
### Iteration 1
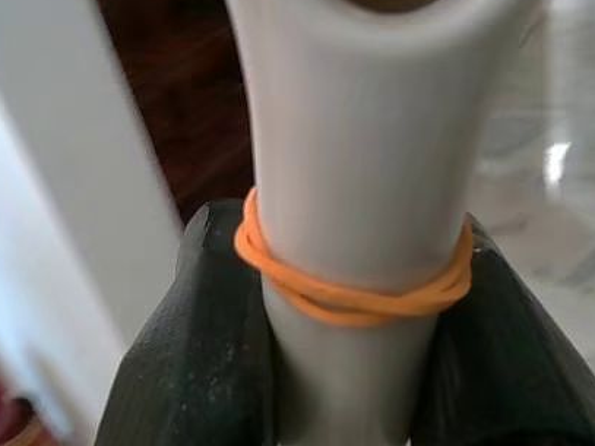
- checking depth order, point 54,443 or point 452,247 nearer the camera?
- Point 452,247
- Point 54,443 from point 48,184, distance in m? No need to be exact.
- 0.47 metres
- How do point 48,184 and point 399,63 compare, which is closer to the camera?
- Point 399,63
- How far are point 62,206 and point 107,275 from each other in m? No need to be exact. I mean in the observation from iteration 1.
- 0.10 metres
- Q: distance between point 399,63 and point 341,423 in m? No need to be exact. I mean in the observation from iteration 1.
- 0.04 metres

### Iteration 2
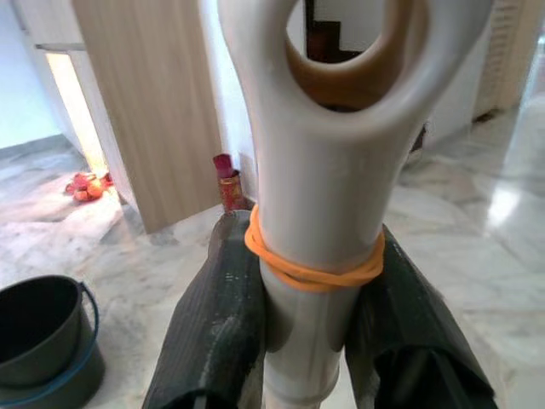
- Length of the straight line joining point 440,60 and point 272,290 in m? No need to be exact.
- 0.05 metres
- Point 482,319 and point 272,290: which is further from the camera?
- Point 482,319
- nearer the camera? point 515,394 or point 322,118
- Point 322,118
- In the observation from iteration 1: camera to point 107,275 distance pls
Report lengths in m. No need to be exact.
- 0.72 metres
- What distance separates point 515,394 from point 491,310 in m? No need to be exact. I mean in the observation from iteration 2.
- 0.24 metres

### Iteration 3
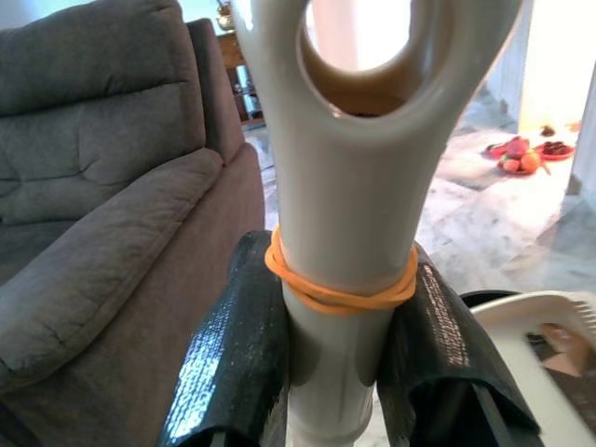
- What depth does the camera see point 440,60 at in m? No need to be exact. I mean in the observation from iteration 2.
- 0.06 metres
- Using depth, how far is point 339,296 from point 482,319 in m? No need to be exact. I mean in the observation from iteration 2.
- 1.15 metres
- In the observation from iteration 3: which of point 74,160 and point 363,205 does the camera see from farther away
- Point 74,160
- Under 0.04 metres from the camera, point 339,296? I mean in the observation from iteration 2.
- No
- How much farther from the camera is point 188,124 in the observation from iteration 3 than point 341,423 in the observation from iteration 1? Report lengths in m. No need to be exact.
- 0.91 metres
